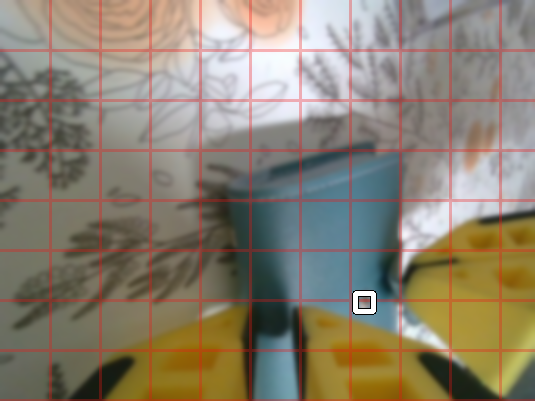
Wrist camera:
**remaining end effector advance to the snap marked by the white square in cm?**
1.8

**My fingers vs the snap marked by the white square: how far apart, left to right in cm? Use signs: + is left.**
-3.1

